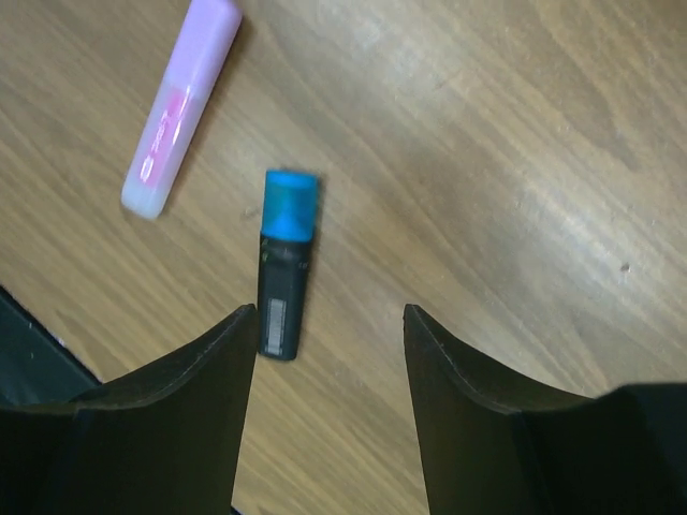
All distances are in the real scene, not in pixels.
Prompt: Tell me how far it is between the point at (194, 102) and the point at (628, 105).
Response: 7.9 in

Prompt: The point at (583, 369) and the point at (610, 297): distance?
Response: 1.6 in

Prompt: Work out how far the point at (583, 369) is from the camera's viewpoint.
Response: 8.5 in

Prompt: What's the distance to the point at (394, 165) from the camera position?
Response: 8.2 in

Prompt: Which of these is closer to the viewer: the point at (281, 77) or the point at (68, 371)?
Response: the point at (281, 77)

